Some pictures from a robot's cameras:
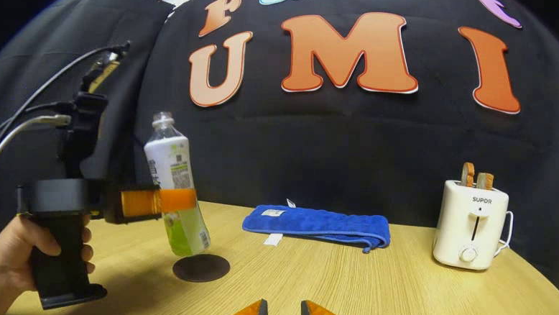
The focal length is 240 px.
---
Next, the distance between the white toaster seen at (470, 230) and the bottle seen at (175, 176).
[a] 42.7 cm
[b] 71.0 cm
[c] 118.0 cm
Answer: a
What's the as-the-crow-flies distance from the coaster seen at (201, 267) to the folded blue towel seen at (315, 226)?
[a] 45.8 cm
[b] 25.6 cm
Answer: b
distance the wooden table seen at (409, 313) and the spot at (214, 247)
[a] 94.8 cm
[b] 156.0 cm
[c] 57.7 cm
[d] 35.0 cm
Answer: d
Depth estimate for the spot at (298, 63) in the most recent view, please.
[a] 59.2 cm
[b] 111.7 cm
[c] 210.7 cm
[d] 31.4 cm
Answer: a
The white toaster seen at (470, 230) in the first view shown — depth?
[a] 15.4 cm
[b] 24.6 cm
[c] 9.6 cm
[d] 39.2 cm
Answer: b
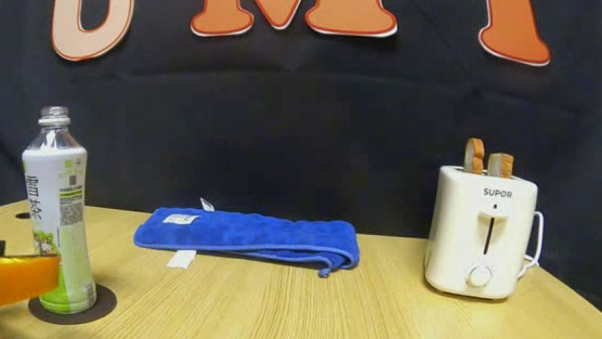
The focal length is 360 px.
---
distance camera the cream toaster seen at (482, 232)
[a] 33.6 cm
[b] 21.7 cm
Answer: a
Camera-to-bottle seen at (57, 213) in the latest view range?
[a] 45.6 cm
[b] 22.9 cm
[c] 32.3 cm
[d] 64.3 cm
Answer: b
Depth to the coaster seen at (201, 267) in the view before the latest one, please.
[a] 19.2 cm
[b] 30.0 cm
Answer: b
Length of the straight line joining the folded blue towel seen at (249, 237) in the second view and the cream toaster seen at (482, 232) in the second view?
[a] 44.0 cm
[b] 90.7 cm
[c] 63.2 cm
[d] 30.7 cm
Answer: d
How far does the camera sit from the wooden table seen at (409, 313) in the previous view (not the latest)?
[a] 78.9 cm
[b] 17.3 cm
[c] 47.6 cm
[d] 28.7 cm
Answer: b
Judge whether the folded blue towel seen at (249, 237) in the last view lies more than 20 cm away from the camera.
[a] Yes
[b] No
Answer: a
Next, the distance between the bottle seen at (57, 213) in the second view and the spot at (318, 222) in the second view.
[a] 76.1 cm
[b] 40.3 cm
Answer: b
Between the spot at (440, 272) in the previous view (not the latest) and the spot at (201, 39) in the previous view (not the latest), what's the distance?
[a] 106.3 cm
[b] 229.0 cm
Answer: a
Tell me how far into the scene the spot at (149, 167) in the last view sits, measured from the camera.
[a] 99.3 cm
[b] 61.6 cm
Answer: b
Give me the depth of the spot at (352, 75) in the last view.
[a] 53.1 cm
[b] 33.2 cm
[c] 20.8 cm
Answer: a
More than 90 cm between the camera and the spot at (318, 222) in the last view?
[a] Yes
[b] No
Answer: b
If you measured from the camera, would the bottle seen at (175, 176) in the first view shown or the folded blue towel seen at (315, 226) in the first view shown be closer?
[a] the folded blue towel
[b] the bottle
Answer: b
